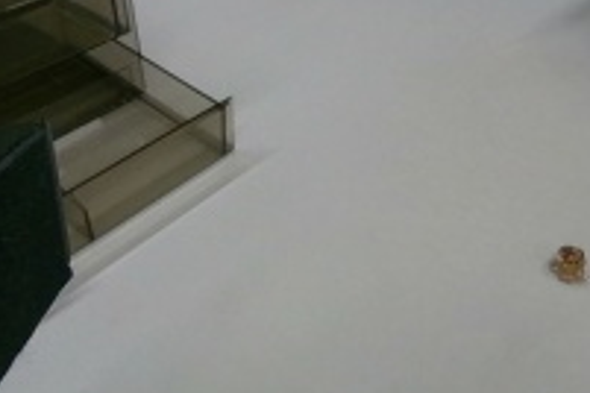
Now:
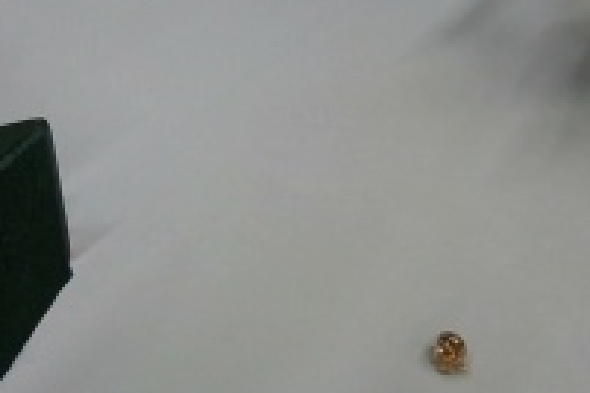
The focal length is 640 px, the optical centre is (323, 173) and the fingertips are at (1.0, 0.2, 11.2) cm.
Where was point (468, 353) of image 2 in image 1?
[588, 263]
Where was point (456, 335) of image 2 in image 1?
[577, 248]
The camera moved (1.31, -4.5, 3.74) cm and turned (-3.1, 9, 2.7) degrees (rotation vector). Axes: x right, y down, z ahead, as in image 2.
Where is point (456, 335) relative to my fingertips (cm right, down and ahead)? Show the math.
Match in image 1: (577, 248)
Lens distortion: small
Without the rotation = (577, 248) rotated by (3.1, -9, -2.7) degrees = (468, 201)
Disparity in y = 201 - 335 = -134 px
Pixels from centre = 201 - 173 = 28 px
Depth = (focal length · move down - pixels from centre · move ahead) / disparity = (640 · (-4.5) - 28 · 3.74) / (-134) = (-2880 - 104.72) / (-134) = -2984.72 / (-134) = 22.3 cm
Right of the camera = (x - centre x) · depth / focal length = (456 - 323) · 22.3 / 640 = 4.6 cm
Down from the camera = (y - centre y) · depth / focal length = (335 - 173) · 22.3 / 640 = 5.6 cm
Offset = (right, down, depth) - fingertips = (4.6, 5.6, 22.3) - (1.0, 0.2, 11.2) = (3.6, 5.4, 11.1) cm
Between the fingers? no
